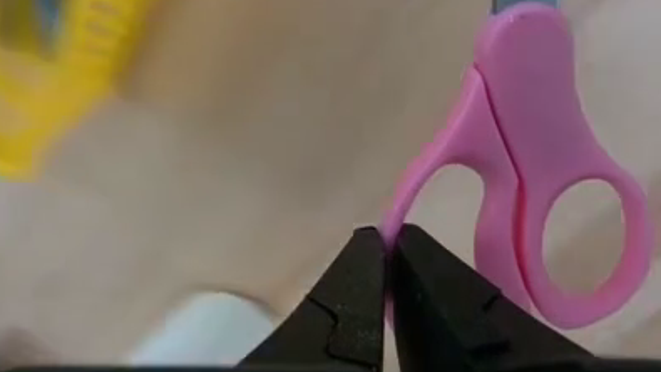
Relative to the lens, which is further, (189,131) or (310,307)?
(189,131)

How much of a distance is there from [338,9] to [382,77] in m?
0.03

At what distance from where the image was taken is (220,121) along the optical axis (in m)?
0.20

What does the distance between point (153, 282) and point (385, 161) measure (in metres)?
0.11

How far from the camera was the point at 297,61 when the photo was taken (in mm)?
189

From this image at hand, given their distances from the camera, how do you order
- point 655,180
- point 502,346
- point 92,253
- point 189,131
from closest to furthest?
point 502,346 → point 655,180 → point 189,131 → point 92,253

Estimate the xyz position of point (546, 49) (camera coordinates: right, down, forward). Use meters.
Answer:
(0.037, -0.024, 0.093)

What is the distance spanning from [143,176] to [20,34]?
0.07 m

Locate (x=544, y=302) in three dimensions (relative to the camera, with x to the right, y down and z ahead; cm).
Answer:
(4.2, 2.3, 10.8)

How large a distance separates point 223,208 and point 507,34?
146 millimetres

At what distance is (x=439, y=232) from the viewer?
0.659 ft

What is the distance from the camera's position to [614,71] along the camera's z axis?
17.2cm

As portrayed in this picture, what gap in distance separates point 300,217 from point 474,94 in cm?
12.2

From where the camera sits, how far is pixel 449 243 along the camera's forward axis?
0.20m

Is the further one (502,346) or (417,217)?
(417,217)

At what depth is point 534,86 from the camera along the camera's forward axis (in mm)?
95

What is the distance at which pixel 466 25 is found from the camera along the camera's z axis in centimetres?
17.5

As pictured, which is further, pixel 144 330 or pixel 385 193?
pixel 144 330

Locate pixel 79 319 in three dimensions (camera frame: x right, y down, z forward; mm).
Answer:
(-111, 59, 243)

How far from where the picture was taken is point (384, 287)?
3.17 inches

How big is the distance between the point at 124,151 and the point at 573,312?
16.9cm

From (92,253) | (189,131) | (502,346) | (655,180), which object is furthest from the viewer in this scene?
(92,253)

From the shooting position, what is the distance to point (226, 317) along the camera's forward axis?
227mm
